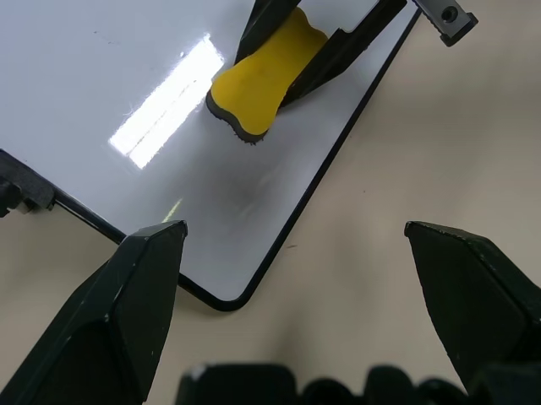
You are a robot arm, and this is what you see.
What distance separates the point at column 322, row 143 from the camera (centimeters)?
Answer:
19.7 centimeters, roughly.
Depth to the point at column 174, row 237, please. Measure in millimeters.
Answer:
Maybe 96 millimeters.
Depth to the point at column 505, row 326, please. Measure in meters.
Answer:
I'd say 0.063 meters.
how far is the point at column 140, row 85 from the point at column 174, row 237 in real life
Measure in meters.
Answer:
0.096 meters
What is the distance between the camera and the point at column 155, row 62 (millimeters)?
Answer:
Somewhere near 163 millimeters.
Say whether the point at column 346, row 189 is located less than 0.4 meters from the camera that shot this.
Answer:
yes
